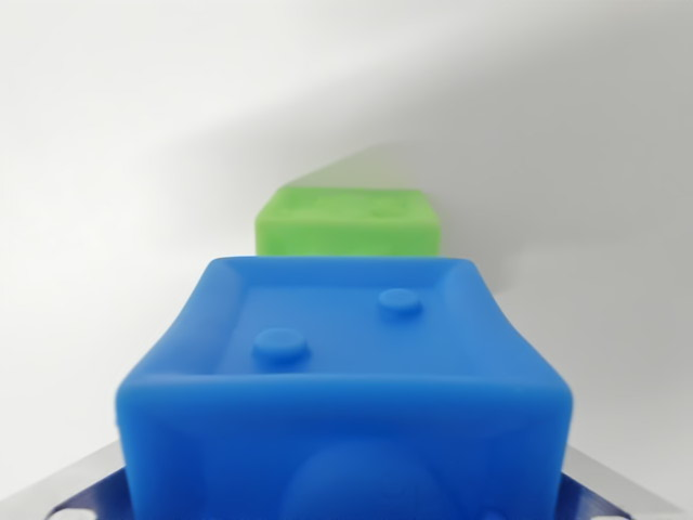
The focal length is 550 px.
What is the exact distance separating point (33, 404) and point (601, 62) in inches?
9.95

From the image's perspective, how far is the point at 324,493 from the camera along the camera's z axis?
7.5cm

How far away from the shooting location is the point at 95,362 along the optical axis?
0.723 ft

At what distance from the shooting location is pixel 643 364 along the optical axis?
0.221 metres

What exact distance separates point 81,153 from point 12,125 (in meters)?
0.025

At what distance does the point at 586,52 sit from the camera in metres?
0.187

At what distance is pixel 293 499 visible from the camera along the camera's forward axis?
0.249 feet

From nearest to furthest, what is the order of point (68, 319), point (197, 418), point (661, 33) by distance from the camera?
1. point (197, 418)
2. point (661, 33)
3. point (68, 319)

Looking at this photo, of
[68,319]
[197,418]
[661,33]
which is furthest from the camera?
[68,319]

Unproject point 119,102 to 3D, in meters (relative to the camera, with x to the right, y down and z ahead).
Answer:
(-0.082, -0.055, 0.192)

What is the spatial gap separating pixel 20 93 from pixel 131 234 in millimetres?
60

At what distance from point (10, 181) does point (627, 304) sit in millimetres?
235

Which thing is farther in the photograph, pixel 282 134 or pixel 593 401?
pixel 593 401

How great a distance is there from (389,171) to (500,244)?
0.050 m

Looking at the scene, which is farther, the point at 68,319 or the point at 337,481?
the point at 68,319

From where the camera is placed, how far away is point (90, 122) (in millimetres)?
193

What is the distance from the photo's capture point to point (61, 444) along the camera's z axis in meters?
0.231

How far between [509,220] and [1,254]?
19.0cm

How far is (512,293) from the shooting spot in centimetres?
21.2

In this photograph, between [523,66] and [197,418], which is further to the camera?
[523,66]

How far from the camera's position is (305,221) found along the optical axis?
0.153 meters

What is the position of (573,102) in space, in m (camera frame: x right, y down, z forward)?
(0.076, -0.055, 0.192)

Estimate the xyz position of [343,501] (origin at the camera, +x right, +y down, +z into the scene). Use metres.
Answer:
(-0.002, 0.033, 0.075)
